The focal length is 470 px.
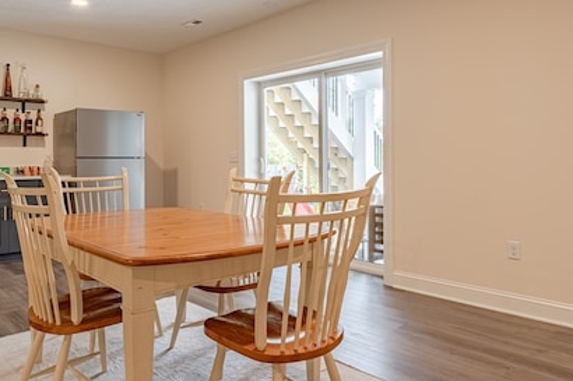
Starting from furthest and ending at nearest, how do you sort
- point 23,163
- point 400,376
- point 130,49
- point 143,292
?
point 130,49
point 23,163
point 400,376
point 143,292

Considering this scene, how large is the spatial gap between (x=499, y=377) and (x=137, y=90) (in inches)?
205

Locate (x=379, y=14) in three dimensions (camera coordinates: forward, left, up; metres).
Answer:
(3.84, -0.74, 1.44)

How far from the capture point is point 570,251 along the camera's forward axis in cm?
307

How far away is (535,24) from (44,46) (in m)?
4.81

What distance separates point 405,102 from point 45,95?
13.0ft

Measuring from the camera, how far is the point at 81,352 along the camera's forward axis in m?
2.39

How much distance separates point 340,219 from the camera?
1543 mm

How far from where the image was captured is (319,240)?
1.49 meters

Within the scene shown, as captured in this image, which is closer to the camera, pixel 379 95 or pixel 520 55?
pixel 520 55

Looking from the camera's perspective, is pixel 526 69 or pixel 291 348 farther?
pixel 526 69

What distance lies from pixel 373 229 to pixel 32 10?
3.81 metres

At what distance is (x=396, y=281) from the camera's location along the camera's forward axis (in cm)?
386

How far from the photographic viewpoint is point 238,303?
10.6ft

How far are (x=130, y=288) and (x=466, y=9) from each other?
3.08 m

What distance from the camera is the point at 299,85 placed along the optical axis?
15.9 feet

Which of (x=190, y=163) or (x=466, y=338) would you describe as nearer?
(x=466, y=338)

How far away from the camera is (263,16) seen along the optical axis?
470 centimetres

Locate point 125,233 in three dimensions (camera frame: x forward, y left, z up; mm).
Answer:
(1849, 655, -174)

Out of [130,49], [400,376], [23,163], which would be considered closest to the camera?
[400,376]

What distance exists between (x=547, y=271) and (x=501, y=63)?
53.7 inches

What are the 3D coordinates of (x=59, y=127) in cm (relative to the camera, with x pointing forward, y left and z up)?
(506, 259, 72)

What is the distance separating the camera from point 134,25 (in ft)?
15.8
